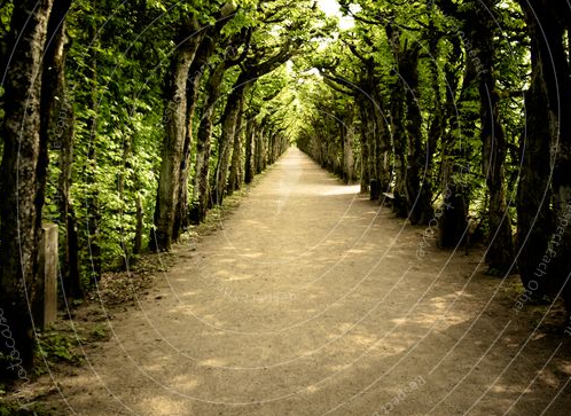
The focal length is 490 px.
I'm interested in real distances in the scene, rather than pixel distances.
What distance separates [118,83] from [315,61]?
64.4ft

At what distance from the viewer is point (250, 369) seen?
7571 mm

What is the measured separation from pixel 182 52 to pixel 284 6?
9.95 m

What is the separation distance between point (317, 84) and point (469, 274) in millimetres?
36112

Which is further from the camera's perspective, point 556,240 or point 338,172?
point 338,172

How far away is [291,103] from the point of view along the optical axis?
60043 millimetres

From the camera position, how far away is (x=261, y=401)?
6572 millimetres

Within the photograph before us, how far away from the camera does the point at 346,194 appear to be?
35.3 metres

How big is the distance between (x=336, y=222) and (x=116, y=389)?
15.9m

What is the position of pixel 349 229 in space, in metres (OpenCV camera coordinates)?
(2.65, 0.91, 20.33)

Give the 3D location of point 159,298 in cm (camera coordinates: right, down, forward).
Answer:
(-287, 208, 1120)

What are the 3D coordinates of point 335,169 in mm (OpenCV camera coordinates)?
(5962, -4631, 58324)

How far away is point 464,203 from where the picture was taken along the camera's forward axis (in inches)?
666

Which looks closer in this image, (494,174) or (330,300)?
(330,300)

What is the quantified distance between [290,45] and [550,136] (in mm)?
19623

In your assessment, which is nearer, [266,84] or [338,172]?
[266,84]

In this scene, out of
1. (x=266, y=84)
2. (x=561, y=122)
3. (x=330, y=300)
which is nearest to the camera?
(x=561, y=122)

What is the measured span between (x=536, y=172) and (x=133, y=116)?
10.3 meters

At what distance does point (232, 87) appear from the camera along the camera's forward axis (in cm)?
2713

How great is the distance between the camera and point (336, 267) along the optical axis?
46.1 feet

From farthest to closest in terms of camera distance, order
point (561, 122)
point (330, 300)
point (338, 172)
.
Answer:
point (338, 172) > point (330, 300) > point (561, 122)

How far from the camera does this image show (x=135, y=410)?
6279mm

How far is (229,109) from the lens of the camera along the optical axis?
86.0 ft
